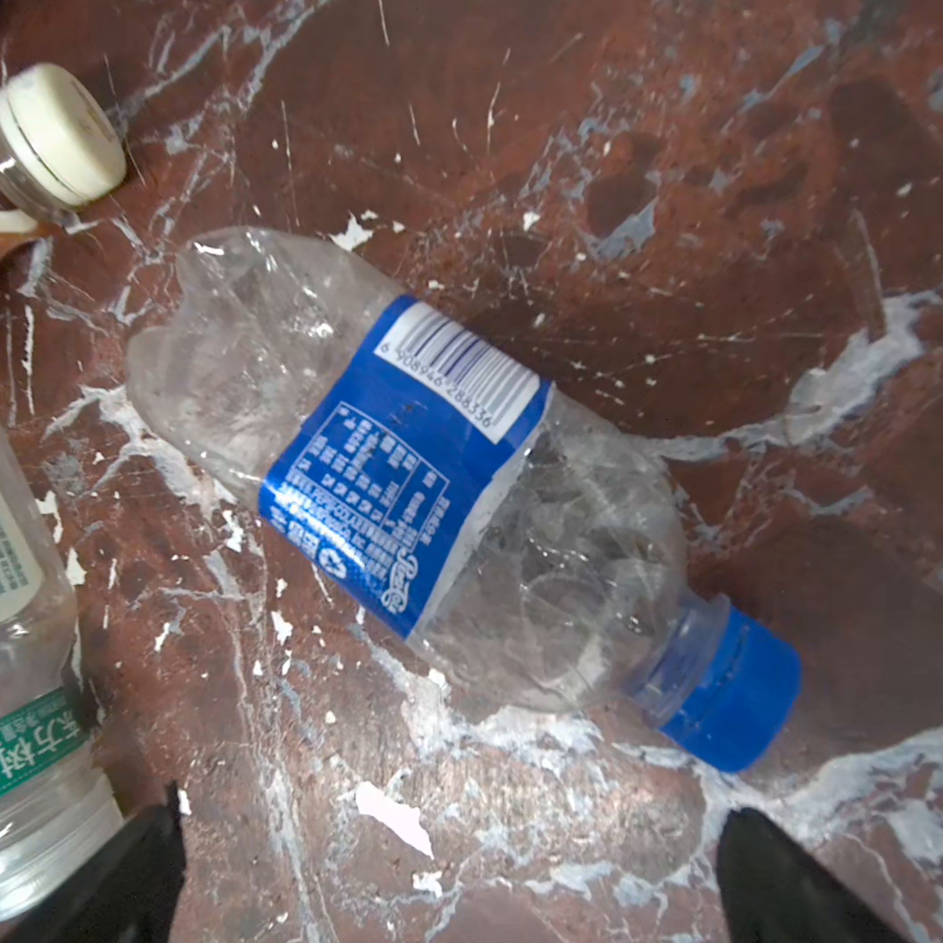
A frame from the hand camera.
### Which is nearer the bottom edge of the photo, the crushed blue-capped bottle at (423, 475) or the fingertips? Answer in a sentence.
The fingertips are nearer the bottom of the photo than the crushed blue-capped bottle at (423, 475).

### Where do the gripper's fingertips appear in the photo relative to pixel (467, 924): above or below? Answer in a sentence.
The gripper's fingertips appear above pixel (467, 924) in the photo.

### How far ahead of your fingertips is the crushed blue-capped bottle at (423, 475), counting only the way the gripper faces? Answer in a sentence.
The gripper's remaining advance to be level with the crushed blue-capped bottle at (423, 475) is 5.0 cm.

